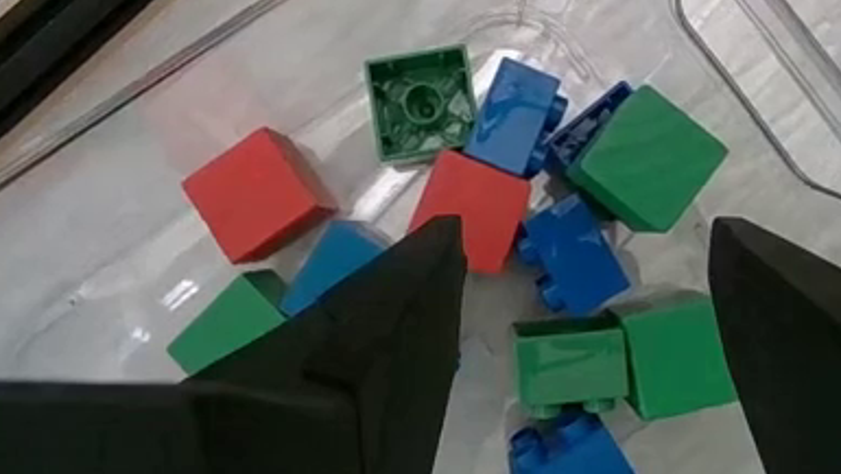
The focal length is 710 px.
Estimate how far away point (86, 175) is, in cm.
24.3
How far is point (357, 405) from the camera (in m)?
0.061
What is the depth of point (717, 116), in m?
0.252
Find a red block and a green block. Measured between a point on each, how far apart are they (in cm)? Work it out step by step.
Red block: pixel (261, 199), depth ≈ 20.9 cm
Green block: pixel (643, 169), depth ≈ 18.8 cm
Gap across the image ≈ 10.9 cm
Depth gap = 20.9 - 18.8 = 2.1 cm
Total distance = √(gap across the image² + depth gap²) = √(10.9² + 2.1²) = 11.1 cm
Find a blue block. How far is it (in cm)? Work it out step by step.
Pixel: (523, 110)
Edges: (499, 166), (538, 71)
Apparent span = √((538 - 499)² + (166 - 71)²) = 103 px
True span ≈ 3.1 cm
Distance = focal length · true span / apparent span = 710 · 3.1 / 103 = 21.4 cm
